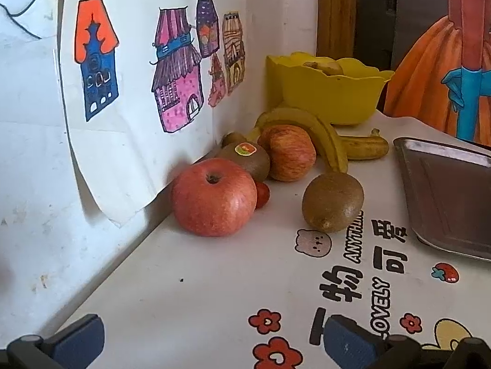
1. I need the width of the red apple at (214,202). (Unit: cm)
7.3 cm
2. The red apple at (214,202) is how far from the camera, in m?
0.271 m
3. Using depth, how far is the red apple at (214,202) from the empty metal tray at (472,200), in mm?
343 mm
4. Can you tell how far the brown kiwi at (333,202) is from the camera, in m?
0.286 m
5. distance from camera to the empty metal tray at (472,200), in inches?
13.8 in
